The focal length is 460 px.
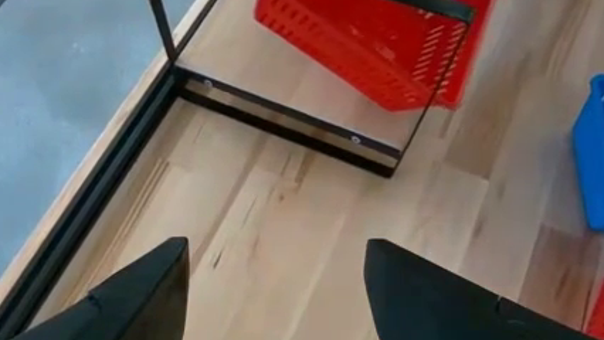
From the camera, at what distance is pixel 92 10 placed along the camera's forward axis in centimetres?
154.8

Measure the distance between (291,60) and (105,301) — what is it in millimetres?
331

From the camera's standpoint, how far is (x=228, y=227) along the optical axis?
14.41 inches

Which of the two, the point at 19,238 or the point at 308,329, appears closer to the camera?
the point at 308,329

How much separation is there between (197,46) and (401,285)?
34.0 centimetres

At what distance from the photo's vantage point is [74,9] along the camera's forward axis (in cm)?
155.2

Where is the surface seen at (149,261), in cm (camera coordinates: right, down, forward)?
(-3.0, 1.8, 8.6)

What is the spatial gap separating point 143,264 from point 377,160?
31.1cm

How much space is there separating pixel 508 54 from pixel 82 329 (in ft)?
1.501

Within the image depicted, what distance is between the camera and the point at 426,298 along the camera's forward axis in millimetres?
82

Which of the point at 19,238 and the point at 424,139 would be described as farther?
the point at 19,238

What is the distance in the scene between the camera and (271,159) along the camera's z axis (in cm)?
39.3

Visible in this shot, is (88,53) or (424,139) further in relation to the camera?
(88,53)

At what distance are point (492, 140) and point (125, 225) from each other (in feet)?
1.028

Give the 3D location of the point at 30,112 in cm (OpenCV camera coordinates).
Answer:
(-86.3, -18.4, 136.6)

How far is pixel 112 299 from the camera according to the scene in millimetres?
69

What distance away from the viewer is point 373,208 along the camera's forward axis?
376mm

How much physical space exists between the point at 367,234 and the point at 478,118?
0.144 m

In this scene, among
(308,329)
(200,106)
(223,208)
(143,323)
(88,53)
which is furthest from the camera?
(88,53)

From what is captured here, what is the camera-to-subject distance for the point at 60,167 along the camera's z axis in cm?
128.1

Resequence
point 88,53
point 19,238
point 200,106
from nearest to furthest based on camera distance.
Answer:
point 200,106, point 19,238, point 88,53

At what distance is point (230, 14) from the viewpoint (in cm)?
40.0

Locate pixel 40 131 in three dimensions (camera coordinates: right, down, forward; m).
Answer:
(-0.811, -0.122, 1.335)
